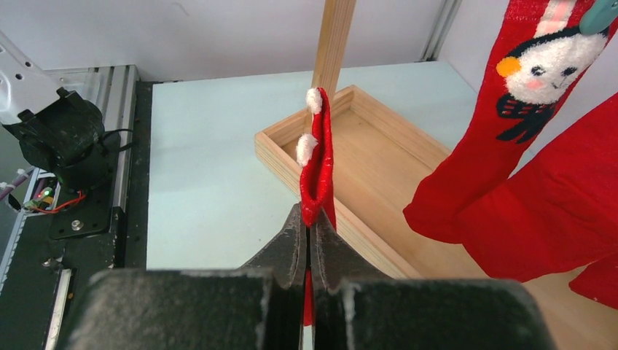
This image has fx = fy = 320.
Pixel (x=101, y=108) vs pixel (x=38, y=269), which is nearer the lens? pixel (x=38, y=269)
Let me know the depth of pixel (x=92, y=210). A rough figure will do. 44 centimeters
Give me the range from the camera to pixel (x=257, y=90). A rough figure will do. 66 centimeters
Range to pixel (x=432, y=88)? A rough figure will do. 72 centimeters
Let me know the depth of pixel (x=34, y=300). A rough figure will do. 37 centimeters
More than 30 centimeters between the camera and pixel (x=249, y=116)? yes
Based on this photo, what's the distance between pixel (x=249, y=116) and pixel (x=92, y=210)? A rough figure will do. 30 centimeters
